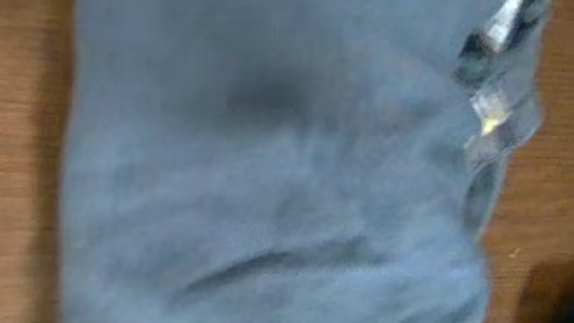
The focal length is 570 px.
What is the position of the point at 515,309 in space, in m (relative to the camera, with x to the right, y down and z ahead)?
(0.085, 0.056, 0.220)

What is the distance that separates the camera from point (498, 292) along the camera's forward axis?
0.710 ft

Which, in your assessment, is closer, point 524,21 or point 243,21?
point 243,21

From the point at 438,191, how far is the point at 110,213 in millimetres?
101

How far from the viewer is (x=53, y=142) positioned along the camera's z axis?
5.83 inches

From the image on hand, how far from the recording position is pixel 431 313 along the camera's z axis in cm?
18.7

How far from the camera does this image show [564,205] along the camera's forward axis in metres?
0.228

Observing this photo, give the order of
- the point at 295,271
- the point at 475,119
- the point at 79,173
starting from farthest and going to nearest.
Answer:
the point at 475,119 > the point at 295,271 > the point at 79,173

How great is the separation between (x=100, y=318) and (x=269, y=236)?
52mm

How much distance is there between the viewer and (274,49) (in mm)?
161

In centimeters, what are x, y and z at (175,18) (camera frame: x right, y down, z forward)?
(-3.0, -3.8, 15.2)

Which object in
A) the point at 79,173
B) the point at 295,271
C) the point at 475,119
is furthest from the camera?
the point at 475,119

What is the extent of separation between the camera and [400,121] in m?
0.175

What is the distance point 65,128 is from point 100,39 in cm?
2.6

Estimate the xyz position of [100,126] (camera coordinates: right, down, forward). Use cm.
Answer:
(-4.9, -0.9, 14.5)

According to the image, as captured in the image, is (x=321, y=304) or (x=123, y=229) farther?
(x=321, y=304)

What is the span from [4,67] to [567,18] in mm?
197

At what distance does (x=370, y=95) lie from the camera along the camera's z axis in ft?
0.560

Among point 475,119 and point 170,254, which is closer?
point 170,254

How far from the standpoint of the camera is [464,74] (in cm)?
19.6

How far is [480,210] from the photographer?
8.06 inches

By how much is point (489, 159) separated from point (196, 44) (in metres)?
0.109

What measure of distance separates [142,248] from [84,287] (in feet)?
0.061
